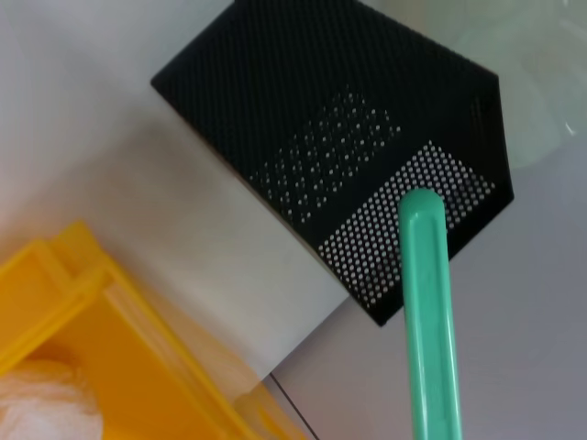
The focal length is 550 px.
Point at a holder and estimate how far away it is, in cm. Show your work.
Location: (321, 148)
Endpoints: (266, 203), (435, 43)
Apparent span = √((435 − 266)² + (203 − 43)²) = 233 px
Actual span ≈ 6.9 cm
Depth = focal length × actual span ÷ apparent span = 550 × 6.9 ÷ 233 = 16.3 cm
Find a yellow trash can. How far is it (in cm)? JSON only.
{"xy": [120, 358], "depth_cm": 27.8}
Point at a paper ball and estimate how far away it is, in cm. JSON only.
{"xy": [41, 411], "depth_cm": 22.8}
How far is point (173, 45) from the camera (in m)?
0.21
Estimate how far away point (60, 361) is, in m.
0.25
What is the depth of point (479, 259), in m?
0.39
